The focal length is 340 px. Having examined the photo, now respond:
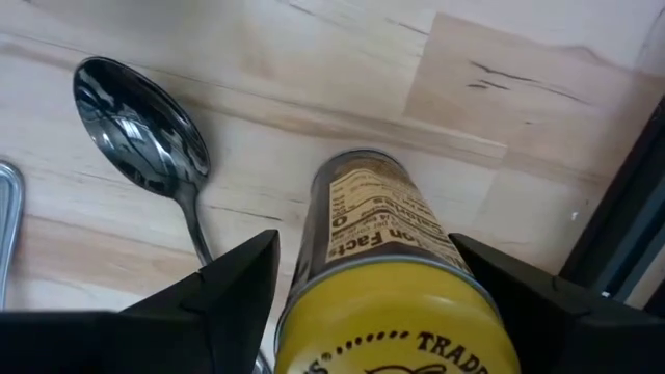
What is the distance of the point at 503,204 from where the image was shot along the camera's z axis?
165 mm

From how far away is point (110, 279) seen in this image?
0.18 m

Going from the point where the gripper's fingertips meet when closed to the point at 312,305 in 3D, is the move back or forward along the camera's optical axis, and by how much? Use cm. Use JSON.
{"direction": "back", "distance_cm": 4.4}

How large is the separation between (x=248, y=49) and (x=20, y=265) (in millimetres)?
172

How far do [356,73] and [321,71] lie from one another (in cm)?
1.5

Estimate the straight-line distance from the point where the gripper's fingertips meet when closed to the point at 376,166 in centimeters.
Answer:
3.9

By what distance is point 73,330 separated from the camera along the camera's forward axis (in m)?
0.03

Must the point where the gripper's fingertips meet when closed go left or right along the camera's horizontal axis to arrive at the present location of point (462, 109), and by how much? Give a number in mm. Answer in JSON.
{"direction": "right", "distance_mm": 47}

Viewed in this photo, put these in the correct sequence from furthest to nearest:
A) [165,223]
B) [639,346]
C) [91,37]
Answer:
[165,223]
[91,37]
[639,346]

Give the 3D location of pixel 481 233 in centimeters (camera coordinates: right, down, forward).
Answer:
(7.6, 2.3, 17.1)

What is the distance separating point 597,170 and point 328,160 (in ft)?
0.42

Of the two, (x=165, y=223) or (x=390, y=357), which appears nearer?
(x=390, y=357)

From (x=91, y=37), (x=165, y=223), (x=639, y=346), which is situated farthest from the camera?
(x=165, y=223)

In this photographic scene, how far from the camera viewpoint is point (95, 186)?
16.5 cm

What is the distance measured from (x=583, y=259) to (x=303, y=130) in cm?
15.3

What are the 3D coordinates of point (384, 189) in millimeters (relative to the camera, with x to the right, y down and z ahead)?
(17, 0, 108)

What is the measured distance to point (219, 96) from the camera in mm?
150

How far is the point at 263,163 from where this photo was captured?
160mm

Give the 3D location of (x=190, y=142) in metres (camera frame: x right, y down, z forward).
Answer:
(-0.060, -0.019, 0.141)

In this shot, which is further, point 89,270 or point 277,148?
point 89,270

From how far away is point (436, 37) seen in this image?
140mm

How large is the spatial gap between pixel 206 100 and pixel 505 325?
14.0 centimetres

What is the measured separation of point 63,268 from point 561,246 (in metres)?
0.27

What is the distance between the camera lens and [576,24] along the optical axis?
13.8cm

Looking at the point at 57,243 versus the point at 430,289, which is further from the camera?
the point at 57,243

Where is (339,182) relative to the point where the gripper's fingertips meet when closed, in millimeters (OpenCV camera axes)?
(-8, -21, 11)

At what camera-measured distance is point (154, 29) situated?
141mm
